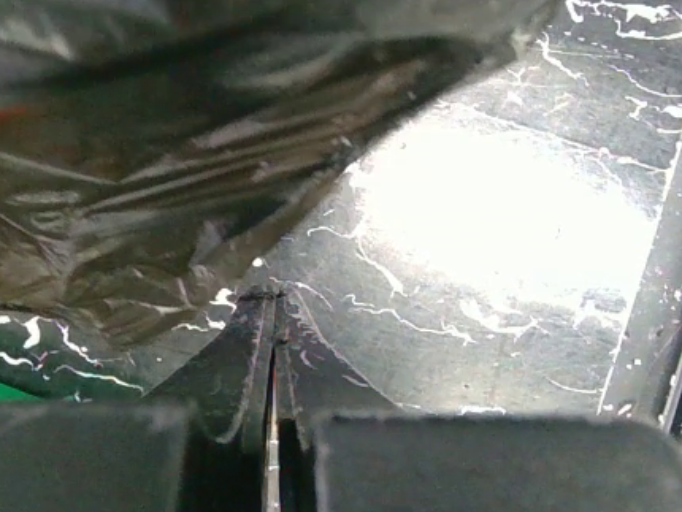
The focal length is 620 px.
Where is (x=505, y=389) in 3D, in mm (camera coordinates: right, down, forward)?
(86, 70, 341)

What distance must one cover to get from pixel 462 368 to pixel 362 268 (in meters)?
0.075

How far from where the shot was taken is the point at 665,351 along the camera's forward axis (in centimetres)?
34.6

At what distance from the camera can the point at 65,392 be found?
0.334 meters

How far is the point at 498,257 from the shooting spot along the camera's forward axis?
34.0 centimetres

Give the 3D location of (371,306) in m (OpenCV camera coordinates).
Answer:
(0.016, 0.027, 0.338)

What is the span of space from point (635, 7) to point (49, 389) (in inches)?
15.04

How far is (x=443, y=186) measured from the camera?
338mm

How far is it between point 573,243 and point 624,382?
0.257ft

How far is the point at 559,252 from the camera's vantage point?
0.341 m

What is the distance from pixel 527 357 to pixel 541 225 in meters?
0.070

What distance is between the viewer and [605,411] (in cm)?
34.3

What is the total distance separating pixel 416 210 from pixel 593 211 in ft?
0.309

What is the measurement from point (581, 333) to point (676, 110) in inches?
5.11

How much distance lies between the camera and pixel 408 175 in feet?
1.108

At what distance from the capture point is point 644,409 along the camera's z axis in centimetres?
34.5

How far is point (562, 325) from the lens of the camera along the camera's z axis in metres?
0.342

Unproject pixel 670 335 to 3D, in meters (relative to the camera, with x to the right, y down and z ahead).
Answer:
(0.174, 0.042, 0.346)
